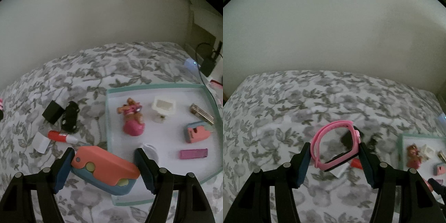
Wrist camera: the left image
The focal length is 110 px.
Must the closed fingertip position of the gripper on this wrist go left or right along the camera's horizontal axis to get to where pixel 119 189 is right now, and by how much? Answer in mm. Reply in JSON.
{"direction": "right", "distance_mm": 18}

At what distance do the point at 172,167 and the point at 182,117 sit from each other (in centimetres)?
11.7

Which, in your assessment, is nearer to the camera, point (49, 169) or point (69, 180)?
point (49, 169)

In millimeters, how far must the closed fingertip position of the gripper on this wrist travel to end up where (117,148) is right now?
79

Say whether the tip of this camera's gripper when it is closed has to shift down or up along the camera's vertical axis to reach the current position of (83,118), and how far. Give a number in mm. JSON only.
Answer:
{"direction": "up", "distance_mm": 32}

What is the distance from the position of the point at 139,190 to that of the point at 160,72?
320 millimetres

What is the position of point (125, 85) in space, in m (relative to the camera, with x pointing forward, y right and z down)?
(0.277, 0.037, -0.070)

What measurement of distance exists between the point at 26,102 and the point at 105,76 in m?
0.304

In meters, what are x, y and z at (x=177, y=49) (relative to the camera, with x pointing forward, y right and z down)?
(0.363, 0.319, -0.298)

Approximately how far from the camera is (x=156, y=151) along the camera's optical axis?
166 mm

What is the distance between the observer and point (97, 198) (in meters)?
0.151

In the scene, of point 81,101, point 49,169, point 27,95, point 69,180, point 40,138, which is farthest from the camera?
point 27,95

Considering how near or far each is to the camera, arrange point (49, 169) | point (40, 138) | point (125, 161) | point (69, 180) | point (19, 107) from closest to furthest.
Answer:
1. point (49, 169)
2. point (125, 161)
3. point (69, 180)
4. point (40, 138)
5. point (19, 107)

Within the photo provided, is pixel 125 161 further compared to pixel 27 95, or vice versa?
pixel 27 95

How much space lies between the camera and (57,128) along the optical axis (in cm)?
23.9

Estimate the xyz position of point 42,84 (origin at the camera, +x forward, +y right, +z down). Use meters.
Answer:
(0.340, -0.264, -0.110)

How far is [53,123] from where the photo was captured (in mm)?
243

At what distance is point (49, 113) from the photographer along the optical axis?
0.235 meters

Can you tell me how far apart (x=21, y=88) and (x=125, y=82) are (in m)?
0.499

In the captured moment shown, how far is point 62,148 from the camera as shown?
212 millimetres

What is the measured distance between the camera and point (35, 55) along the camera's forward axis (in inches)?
15.97

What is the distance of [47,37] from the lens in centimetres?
35.4

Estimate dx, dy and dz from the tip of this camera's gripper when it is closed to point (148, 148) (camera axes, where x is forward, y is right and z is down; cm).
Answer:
(4.6, 7.5, 1.6)

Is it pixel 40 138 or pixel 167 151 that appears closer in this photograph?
pixel 167 151

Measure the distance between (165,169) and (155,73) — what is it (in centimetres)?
28.7

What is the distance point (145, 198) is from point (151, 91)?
23.7cm

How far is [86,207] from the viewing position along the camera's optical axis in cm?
14.2
